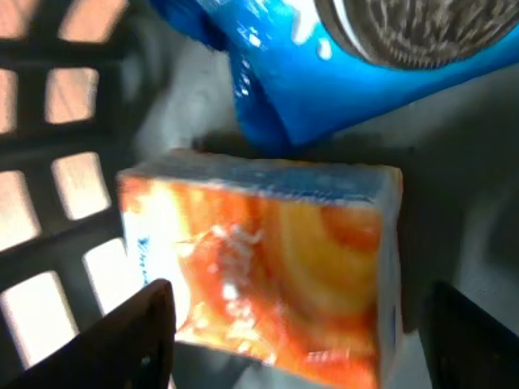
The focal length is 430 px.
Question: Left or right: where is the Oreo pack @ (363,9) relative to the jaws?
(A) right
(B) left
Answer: A

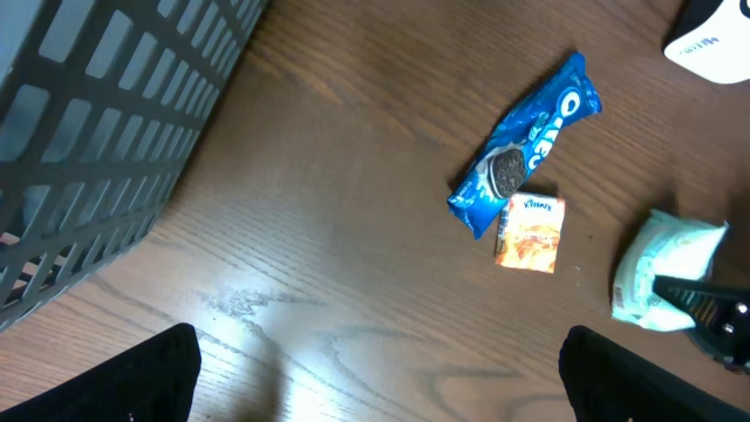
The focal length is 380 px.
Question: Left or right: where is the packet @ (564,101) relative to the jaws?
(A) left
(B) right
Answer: B

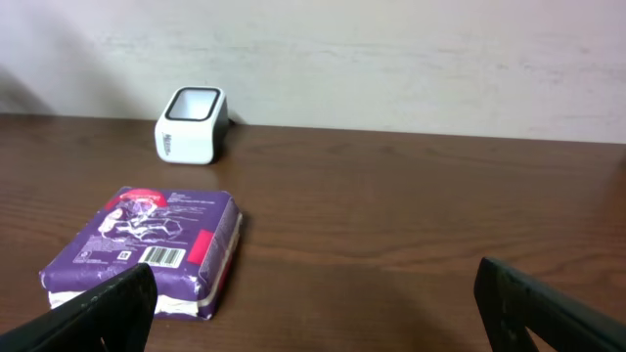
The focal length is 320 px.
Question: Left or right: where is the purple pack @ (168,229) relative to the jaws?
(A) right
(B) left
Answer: B

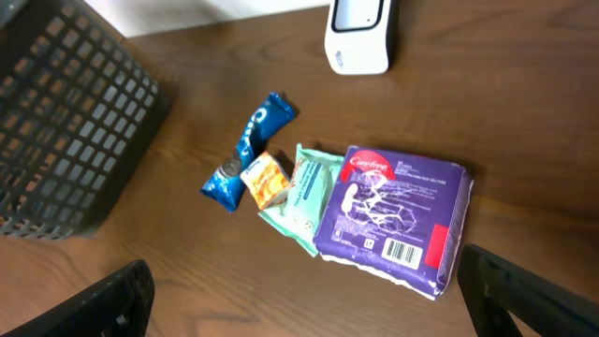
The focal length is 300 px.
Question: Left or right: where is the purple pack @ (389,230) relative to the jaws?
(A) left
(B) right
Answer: B

